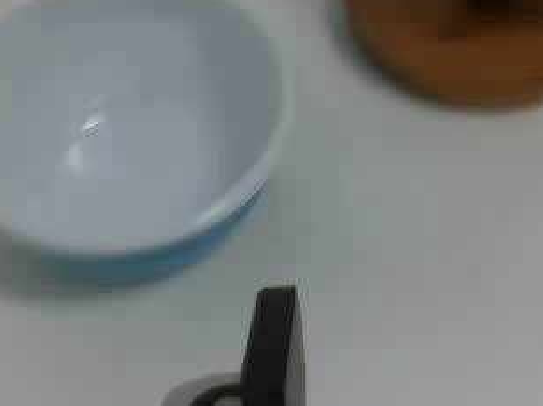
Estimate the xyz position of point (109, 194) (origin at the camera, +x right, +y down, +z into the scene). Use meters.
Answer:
(-0.073, -0.004, 0.491)

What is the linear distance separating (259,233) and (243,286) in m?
0.028

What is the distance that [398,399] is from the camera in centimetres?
44.3

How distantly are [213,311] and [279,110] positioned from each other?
91 millimetres

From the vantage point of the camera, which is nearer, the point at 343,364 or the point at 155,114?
the point at 343,364

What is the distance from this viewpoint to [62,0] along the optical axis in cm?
49.3

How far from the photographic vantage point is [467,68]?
0.519 metres

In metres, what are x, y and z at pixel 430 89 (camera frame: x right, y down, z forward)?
(0.077, -0.055, 0.515)

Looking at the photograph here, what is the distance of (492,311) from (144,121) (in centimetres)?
18.4

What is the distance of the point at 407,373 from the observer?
449 mm

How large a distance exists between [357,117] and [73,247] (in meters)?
0.166

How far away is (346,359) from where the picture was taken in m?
0.453

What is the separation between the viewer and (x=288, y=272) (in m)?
0.474

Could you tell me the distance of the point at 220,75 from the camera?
1.644ft

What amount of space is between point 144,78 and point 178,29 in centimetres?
2.9

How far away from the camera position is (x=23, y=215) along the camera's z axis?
1.397 feet

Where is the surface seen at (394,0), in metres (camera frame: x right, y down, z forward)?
(0.062, -0.103, 0.540)

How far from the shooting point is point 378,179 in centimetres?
49.9

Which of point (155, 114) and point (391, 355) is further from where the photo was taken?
point (155, 114)

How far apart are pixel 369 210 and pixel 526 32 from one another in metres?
0.128
